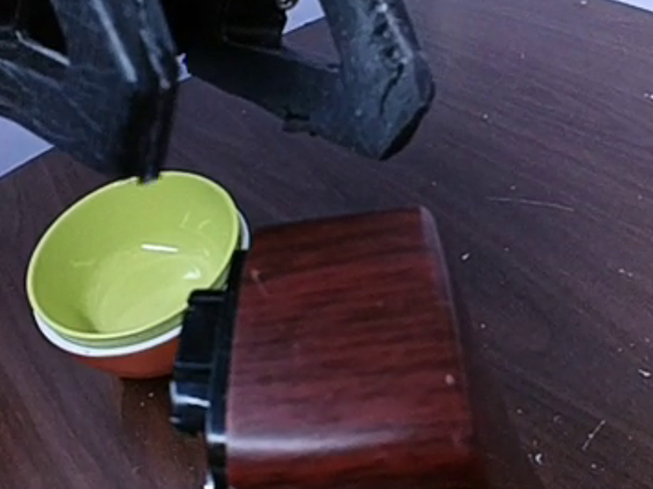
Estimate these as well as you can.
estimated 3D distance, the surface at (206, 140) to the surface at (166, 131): 44 cm
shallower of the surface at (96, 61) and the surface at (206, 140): the surface at (96, 61)
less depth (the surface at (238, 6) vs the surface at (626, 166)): the surface at (238, 6)
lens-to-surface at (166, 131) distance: 7 cm
